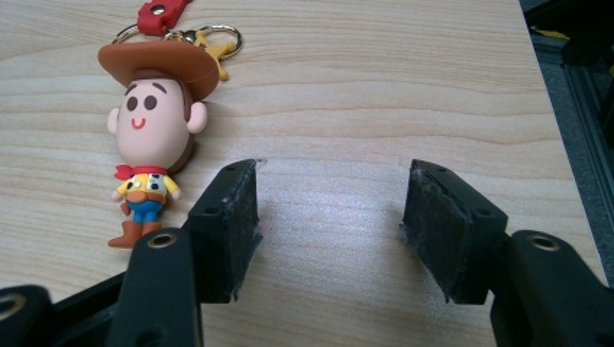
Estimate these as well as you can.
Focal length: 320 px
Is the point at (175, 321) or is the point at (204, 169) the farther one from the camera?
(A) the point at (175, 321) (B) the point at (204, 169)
B
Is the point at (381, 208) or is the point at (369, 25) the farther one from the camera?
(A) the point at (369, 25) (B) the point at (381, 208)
A
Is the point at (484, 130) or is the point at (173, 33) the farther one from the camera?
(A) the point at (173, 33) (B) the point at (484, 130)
A
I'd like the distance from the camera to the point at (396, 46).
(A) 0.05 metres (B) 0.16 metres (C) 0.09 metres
B
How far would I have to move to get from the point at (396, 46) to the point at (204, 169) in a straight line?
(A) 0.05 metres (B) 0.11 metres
B
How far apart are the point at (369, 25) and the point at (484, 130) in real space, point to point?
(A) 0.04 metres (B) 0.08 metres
B
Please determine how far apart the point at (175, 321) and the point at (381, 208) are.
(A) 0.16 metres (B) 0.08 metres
B
